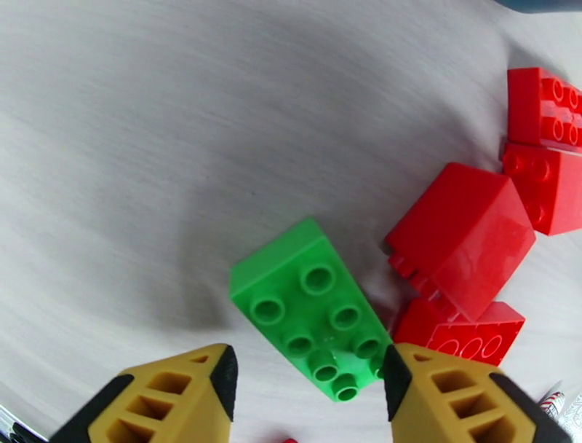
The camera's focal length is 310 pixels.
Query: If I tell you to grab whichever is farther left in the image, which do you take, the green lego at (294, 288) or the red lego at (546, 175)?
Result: the green lego
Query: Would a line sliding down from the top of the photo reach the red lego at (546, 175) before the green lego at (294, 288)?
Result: yes
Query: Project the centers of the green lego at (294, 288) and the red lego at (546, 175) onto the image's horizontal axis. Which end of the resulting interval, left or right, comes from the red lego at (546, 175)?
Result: right
